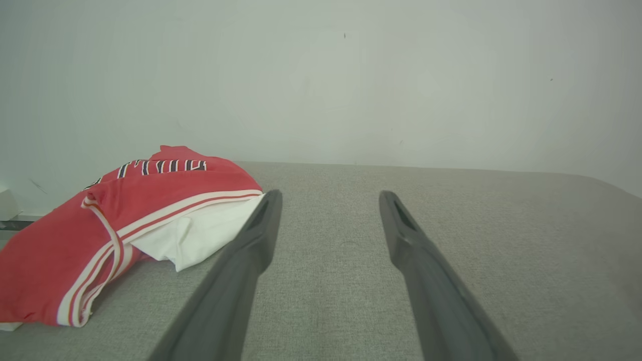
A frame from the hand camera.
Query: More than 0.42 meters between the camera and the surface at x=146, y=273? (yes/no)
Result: No
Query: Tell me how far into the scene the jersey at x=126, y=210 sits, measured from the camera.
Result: 0.238 meters
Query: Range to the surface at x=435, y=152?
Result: 0.686 meters
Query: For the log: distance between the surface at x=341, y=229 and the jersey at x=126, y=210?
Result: 0.232 meters
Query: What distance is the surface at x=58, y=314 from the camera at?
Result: 0.189 meters
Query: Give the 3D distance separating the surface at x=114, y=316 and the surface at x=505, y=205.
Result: 0.510 meters
